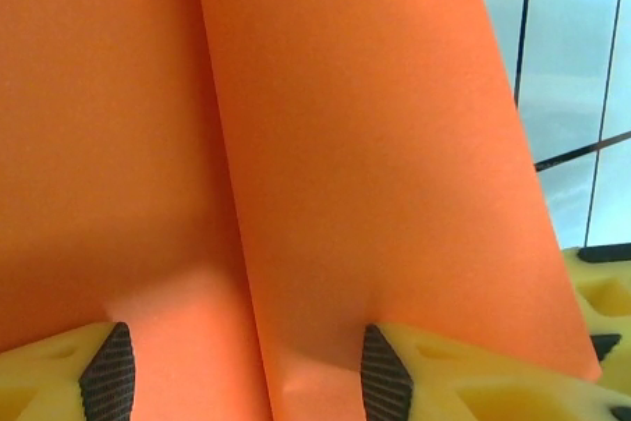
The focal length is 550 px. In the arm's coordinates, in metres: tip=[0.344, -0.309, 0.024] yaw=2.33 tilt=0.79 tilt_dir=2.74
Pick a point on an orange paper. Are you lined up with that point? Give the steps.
Orange paper: at (387, 193)
Where the gripper would land if lowered vertically: (193, 317)
Error right in the image ≈ 0.015 m
Error up in the image ≈ 0.027 m
Image right, in the arm's axes = (cos(yaw), sin(yaw)) = (cos(2.33), sin(2.33)) = (-0.688, 0.725)
Image up, in the arm's axes = (-sin(yaw), cos(yaw)) = (-0.725, -0.688)
Move = error right × image right + error up × image up = 0.015 × (-0.688, 0.725) + 0.027 × (-0.725, -0.688) = (-0.030, -0.008) m
Goal = tip + move = (0.344, -0.309) + (-0.030, -0.008) = (0.314, -0.317) m
Length of the move = √((-0.030)² + (-0.008)²) = 0.031 m
Lined up (within 0.02 m)? 0.031 ≥ 0.02, so no
